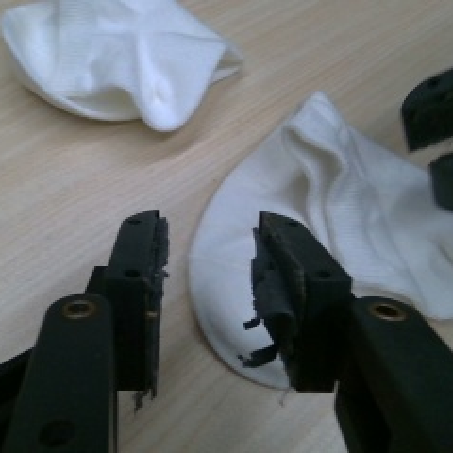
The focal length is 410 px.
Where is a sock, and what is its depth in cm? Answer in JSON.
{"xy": [121, 61], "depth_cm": 16.0}
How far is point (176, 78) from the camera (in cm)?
16.9
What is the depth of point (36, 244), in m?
0.140
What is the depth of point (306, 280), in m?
0.071
